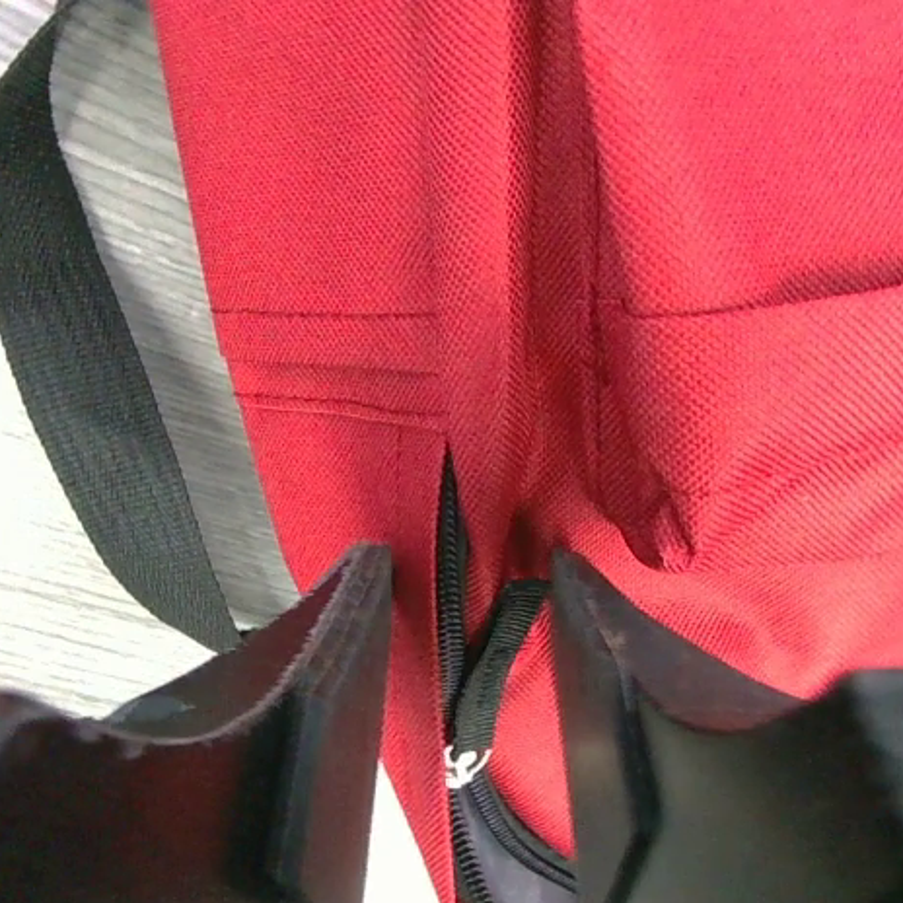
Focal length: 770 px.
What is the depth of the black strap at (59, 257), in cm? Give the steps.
True size ≈ 12.1 cm
Edge pixels: (11, 66), (150, 609)
Apparent size = √((150 - 11)² + (609 - 66)²) = 561 px
Depth = focal length × true size / apparent size = 770 × 12.1 / 561 = 16.6 cm
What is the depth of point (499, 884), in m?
0.17
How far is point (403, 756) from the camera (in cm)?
15.6
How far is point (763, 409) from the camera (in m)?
0.10
